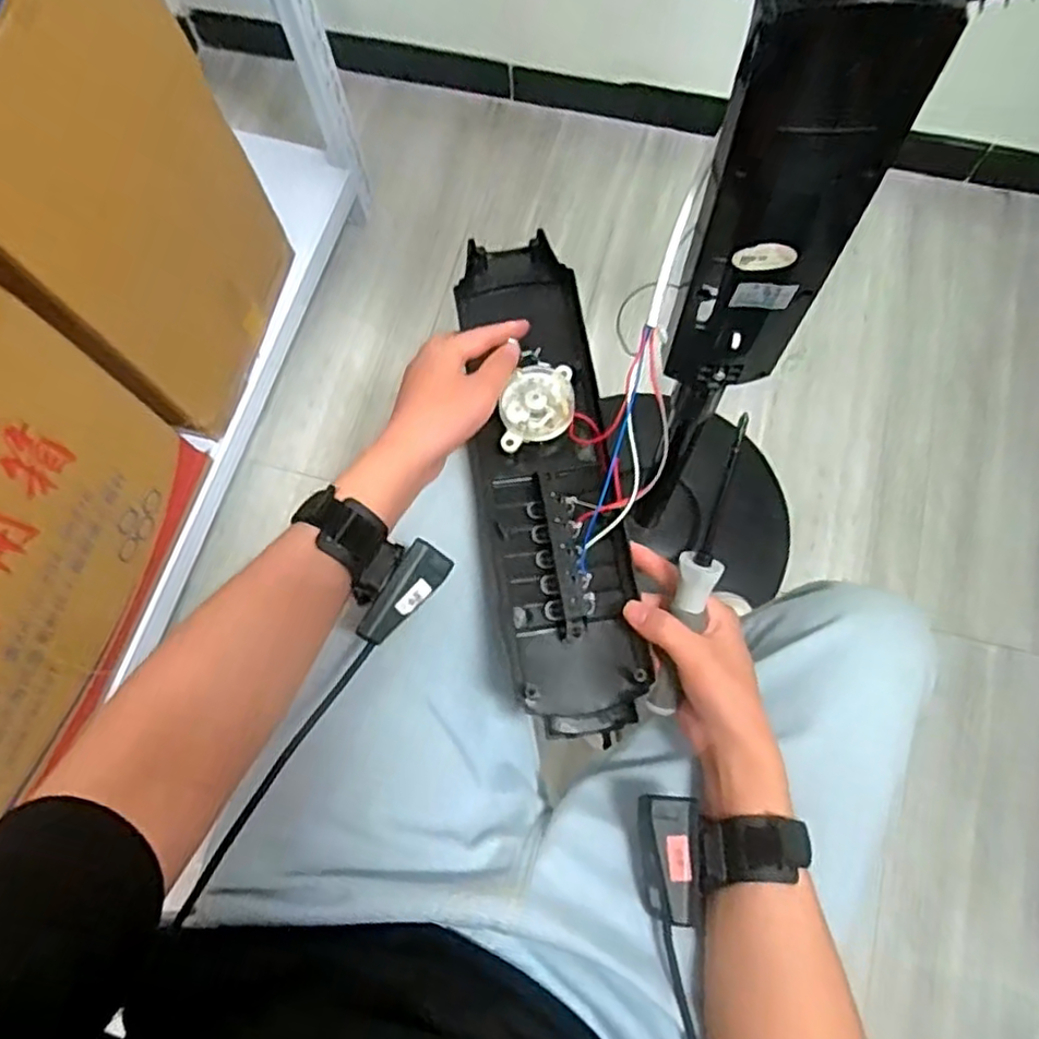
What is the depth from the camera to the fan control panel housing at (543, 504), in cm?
50.0
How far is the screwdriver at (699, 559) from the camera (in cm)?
46.3
